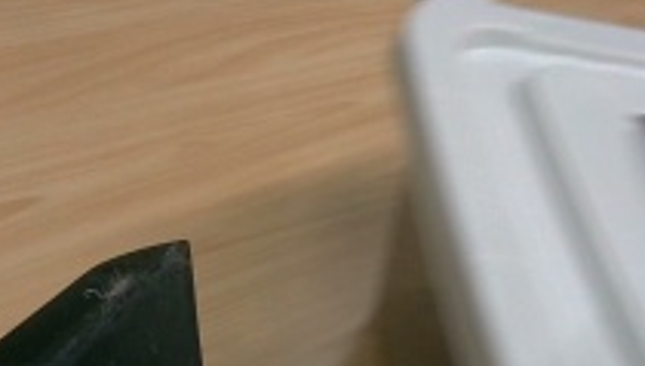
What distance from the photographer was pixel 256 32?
434 mm

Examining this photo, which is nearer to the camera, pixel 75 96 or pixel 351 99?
pixel 75 96

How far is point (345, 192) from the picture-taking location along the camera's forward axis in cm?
34.6

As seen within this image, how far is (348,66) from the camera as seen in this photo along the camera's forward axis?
1.402ft

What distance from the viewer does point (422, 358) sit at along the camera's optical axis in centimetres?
27.8

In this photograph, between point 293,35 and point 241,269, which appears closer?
point 241,269

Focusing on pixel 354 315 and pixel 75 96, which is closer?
pixel 354 315

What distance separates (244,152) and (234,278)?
0.082 metres

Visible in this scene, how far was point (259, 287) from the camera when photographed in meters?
0.293

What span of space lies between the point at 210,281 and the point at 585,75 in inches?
6.80

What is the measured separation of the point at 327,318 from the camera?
0.287m

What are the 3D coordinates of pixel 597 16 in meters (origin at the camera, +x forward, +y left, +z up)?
(0.545, -0.229, 0.139)

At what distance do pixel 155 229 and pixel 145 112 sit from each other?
80 mm

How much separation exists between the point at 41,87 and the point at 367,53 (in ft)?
0.617

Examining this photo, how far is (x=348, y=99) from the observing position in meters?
0.402

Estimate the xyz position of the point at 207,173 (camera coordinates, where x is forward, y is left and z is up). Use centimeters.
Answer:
(33.8, 5.4, 0.4)

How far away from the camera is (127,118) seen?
35.8 cm
